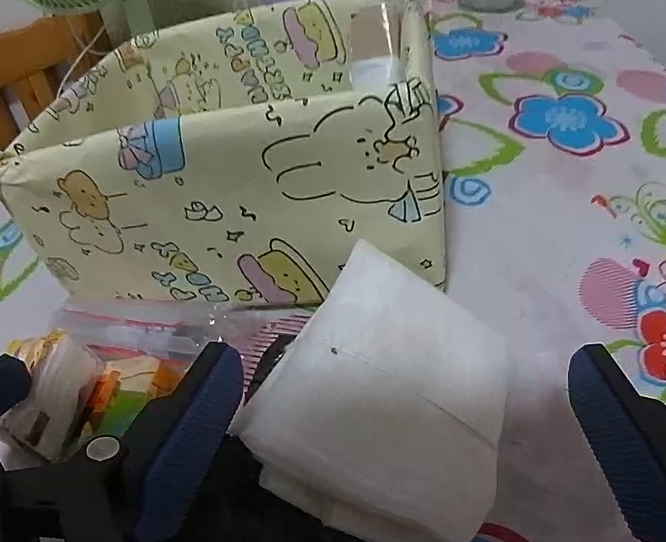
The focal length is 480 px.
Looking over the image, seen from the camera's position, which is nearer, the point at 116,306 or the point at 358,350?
the point at 358,350

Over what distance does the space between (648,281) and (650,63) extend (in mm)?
269

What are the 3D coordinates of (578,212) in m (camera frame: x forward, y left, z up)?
(0.215, -0.122, 0.027)

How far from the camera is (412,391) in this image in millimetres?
129

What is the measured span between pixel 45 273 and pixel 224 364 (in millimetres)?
239

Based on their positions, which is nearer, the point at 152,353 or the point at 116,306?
the point at 152,353

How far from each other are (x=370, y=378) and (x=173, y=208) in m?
0.099

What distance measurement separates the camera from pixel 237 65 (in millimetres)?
274

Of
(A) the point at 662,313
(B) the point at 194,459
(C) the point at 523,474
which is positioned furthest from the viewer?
(A) the point at 662,313

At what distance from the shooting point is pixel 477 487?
120mm

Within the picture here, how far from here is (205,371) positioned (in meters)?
0.104

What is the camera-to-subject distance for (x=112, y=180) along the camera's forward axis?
16.4cm

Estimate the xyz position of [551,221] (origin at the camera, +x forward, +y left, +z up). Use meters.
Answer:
(0.216, -0.106, 0.023)

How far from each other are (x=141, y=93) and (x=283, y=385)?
9.60 inches

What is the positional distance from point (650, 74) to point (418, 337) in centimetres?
33.2

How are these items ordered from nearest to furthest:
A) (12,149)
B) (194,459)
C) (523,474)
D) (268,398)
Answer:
(194,459), (268,398), (523,474), (12,149)

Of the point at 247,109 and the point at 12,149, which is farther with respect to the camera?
the point at 12,149

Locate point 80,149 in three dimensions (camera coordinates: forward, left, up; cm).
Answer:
(15.7, 9.6, 4.2)

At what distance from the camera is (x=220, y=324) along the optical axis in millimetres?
205

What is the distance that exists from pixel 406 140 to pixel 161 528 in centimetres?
12.4

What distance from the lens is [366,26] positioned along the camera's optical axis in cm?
23.7

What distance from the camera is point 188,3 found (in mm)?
613

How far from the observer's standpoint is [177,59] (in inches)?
10.89
